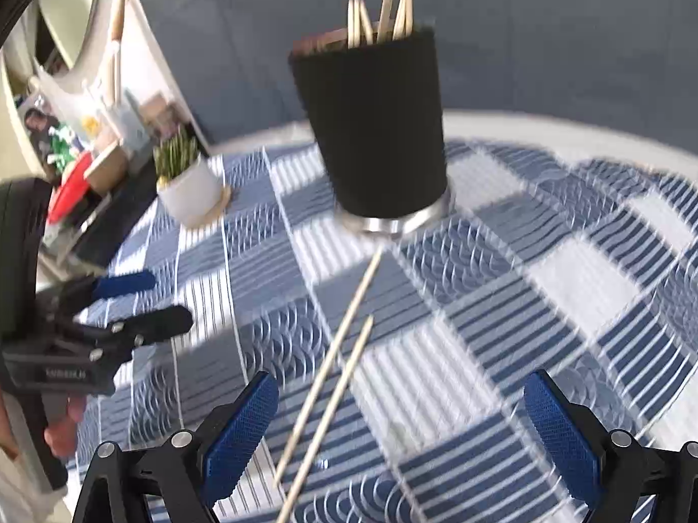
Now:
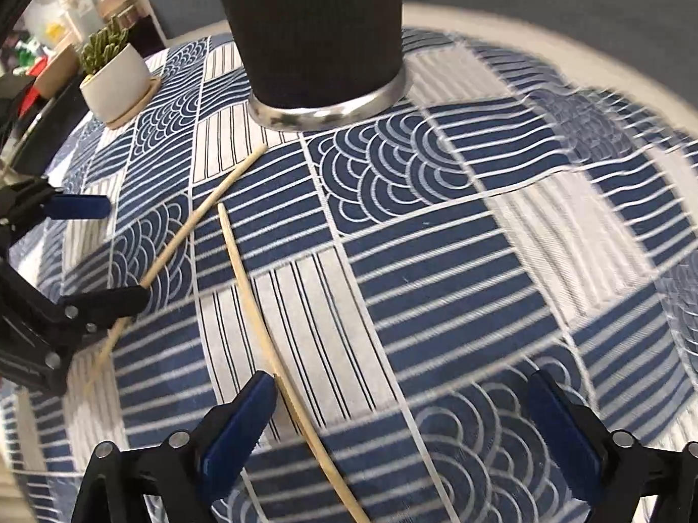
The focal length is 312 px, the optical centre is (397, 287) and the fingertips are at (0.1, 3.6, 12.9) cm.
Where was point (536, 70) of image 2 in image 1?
[539, 162]
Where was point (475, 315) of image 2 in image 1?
[529, 346]
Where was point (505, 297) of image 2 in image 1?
[544, 331]
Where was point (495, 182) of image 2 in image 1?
[527, 256]
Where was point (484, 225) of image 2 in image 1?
[524, 287]
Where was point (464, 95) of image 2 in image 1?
[494, 196]
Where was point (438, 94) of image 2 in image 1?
[476, 198]
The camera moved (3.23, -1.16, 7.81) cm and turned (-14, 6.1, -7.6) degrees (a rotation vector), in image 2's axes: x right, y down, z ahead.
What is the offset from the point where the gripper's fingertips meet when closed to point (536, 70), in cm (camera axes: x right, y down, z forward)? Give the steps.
Same point in image 1: (539, 162)
Lens distortion: too large to triangulate
Depth ≈ 19.0 cm
Right of the camera ≈ 11.4 cm
Down from the camera ≈ -17.8 cm
Offset = (right, down, depth) - fingertips = (11.4, -17.8, 19.0) - (0.1, 3.6, 12.9) = (11.3, -21.4, 6.1) cm
Would closing now pinch that exact spot? no
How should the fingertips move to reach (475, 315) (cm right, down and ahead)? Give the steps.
Same point in image 1: (529, 346)
Lens distortion: too large to triangulate
Depth ≈ 12.4 cm
Right of the camera = (x - centre x) * depth / focal length = (475 - 397) * 12.4 / 312 = 3.1 cm
Down from the camera = (y - centre y) * depth / focal length = (315 - 287) * 12.4 / 312 = 1.1 cm
Offset = (right, down, depth) - fingertips = (3.1, 1.1, 12.4) - (0.1, 3.6, 12.9) = (3.0, -2.5, -0.5) cm
Would closing now pinch that exact spot? no
